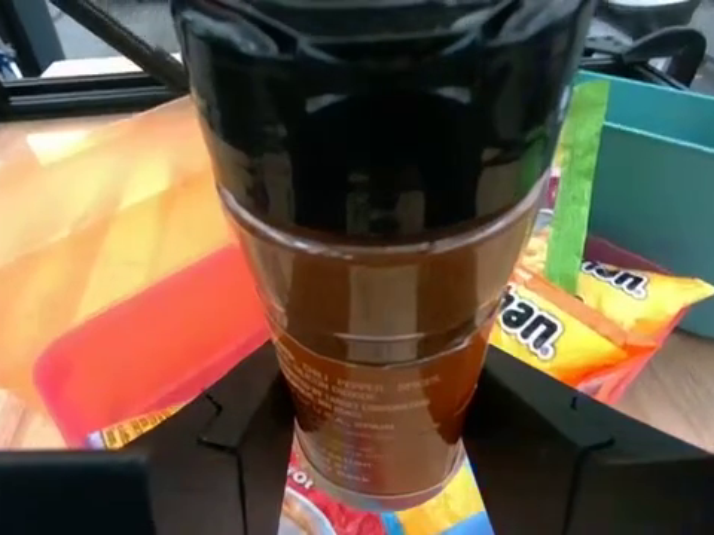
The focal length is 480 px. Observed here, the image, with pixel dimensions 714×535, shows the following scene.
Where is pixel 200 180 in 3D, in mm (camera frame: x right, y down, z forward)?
(-142, -78, 423)

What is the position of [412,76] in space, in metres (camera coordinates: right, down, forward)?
(0.004, -0.016, 0.039)

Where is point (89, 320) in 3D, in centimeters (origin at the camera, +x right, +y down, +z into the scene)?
(-12.4, 2.4, 21.3)

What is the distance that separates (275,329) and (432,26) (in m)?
0.047

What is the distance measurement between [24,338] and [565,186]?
324mm

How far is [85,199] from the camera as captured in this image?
374 millimetres

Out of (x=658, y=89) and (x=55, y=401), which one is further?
(x=658, y=89)

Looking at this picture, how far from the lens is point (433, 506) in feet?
0.512

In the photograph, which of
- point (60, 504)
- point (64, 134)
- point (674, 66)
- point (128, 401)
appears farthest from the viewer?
point (674, 66)

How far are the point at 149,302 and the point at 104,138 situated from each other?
0.683 feet

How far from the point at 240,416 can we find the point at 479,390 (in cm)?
4.4

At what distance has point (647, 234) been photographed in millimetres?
262

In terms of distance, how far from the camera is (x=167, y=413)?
199 millimetres

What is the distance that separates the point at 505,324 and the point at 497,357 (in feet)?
0.321

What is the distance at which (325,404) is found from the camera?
0.075 m

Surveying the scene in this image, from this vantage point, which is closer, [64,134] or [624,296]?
[624,296]

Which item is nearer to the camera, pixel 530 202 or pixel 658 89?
pixel 530 202

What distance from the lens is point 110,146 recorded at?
375mm

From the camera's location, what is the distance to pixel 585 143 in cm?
21.6

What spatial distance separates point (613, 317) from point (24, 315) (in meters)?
0.345

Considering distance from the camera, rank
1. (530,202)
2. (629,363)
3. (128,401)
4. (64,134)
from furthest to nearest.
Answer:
1. (64,134)
2. (128,401)
3. (629,363)
4. (530,202)

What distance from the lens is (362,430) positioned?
76 millimetres

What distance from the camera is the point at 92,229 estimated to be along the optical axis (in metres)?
0.372
